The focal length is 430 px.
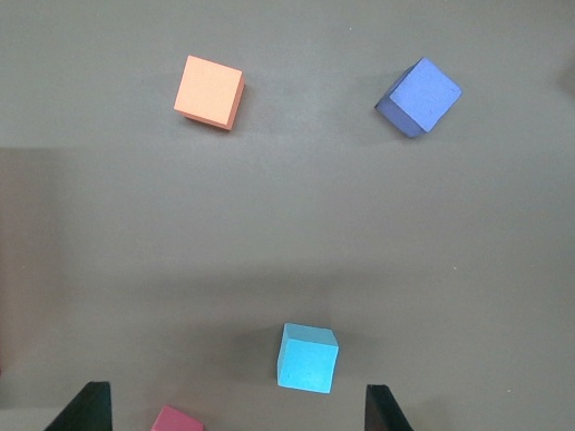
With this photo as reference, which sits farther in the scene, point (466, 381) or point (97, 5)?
point (466, 381)

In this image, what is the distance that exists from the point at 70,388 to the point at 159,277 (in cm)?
18.9

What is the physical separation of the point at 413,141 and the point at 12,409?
24.30 inches

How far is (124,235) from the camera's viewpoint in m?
0.526

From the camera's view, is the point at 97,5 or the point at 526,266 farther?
the point at 526,266

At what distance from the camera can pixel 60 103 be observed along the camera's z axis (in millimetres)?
508

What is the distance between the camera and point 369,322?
0.555 meters

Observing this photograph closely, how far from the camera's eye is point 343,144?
1.753 feet

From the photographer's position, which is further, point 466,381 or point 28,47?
point 466,381

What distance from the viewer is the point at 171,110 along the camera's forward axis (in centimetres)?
51.7

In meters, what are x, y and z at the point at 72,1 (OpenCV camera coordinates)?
(-0.252, -0.251, 0.500)

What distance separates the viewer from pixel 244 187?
531 millimetres

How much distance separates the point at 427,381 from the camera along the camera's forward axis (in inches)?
22.30

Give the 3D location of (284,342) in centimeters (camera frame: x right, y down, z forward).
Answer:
(-0.4, 15.0, 50.5)

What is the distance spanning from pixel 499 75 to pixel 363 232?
9.89 inches

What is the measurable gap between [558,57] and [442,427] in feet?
1.611

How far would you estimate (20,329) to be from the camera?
526mm

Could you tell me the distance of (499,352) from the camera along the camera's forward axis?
0.570 m

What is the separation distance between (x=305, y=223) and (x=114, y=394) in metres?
0.334

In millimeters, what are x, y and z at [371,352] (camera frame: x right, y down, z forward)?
(109, 178, 559)

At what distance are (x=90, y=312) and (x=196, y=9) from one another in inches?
15.46
